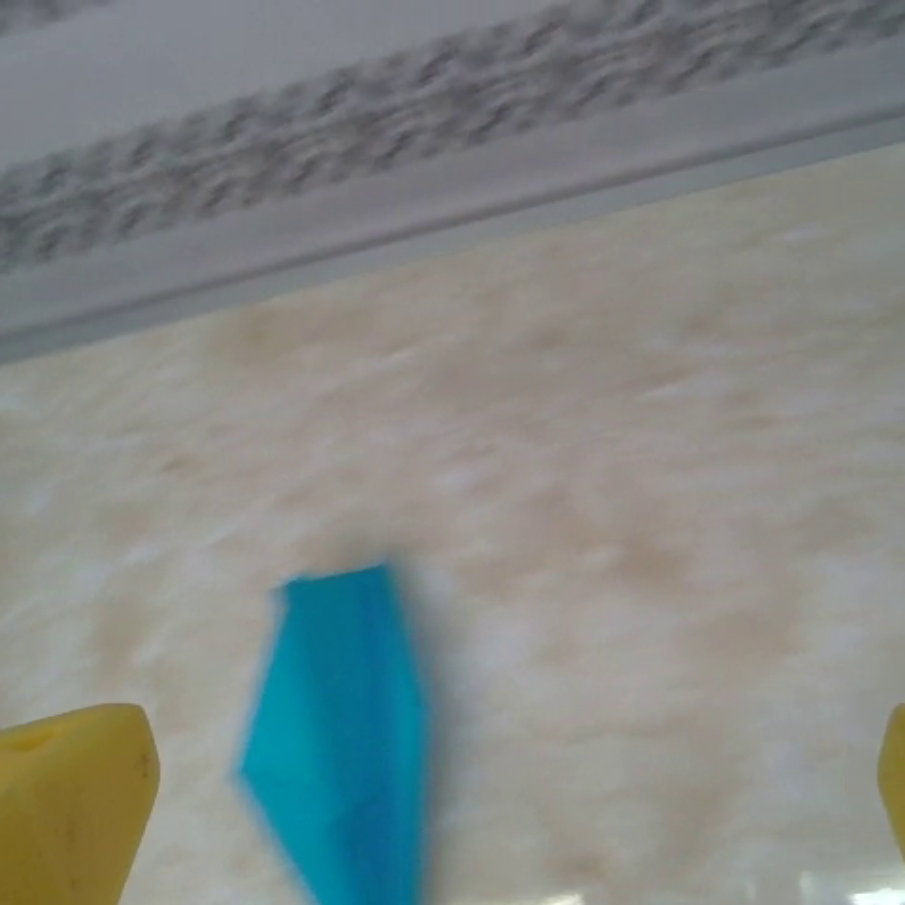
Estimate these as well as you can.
[request] If the gripper were to line up with the paper plane seen at 347,738, would it shift left or right?
[reply] For the paper plane seen at 347,738, it's left.
[request] How far does the hand have to reach forward to get level with the paper plane seen at 347,738?
[reply] Looks like 16.3 cm.
